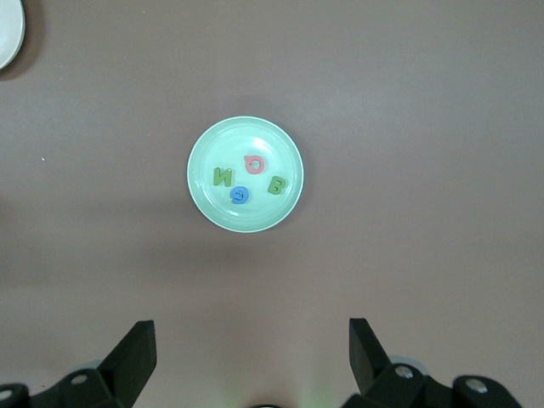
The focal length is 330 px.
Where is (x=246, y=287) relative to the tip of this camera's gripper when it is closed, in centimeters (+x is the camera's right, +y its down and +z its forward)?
(-4.0, 9.6, 45.7)

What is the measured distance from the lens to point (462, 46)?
0.540 metres

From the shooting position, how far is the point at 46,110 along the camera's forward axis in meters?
0.570

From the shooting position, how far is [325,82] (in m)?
0.554

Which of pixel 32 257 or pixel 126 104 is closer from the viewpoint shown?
pixel 126 104

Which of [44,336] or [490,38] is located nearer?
[490,38]

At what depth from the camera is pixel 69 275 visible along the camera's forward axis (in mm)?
624

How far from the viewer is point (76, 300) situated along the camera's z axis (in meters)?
0.632

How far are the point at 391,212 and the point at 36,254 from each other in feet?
2.191

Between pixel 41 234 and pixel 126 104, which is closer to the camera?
pixel 126 104

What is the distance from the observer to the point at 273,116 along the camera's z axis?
56.6 cm

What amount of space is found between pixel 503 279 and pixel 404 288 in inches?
7.31

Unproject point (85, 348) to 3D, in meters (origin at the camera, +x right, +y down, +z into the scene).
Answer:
(-0.376, 0.285, 0.649)

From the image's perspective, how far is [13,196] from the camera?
1.965ft

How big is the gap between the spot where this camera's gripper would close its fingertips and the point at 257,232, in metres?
0.439

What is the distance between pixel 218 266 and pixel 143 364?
1.587 ft

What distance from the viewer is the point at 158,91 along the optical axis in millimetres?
562

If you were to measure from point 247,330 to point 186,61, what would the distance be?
501 millimetres

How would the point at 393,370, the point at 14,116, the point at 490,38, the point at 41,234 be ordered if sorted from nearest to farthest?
the point at 393,370, the point at 490,38, the point at 14,116, the point at 41,234

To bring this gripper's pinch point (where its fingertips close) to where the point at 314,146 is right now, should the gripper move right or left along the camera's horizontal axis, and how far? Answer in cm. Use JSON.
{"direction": "right", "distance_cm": 8.2}

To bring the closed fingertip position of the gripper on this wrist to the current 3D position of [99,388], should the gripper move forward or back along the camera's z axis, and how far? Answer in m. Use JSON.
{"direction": "back", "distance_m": 0.065}

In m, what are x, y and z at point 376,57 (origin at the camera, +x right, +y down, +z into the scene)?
(0.172, -0.247, 0.546)

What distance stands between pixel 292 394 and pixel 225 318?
0.697 feet

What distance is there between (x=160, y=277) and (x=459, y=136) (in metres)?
0.597

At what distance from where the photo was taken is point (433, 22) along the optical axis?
0.535m

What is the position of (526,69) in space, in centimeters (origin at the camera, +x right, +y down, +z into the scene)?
(42.2, -22.7, 54.4)

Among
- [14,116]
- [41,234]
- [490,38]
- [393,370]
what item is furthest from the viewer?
[41,234]
